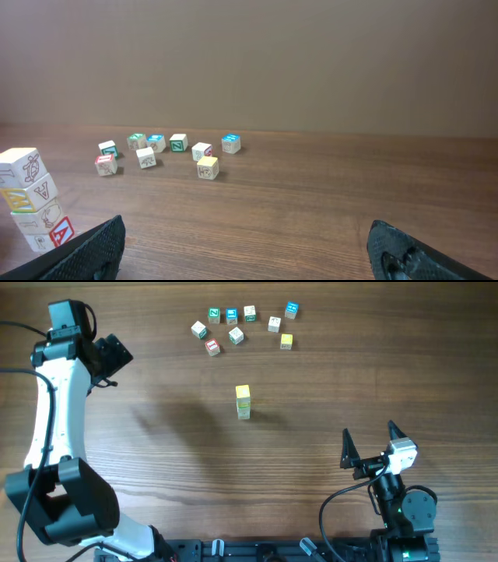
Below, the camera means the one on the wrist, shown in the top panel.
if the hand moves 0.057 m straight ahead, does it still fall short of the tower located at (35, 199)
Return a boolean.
true

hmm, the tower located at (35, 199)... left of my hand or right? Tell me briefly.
For the tower located at (35, 199), it's left.

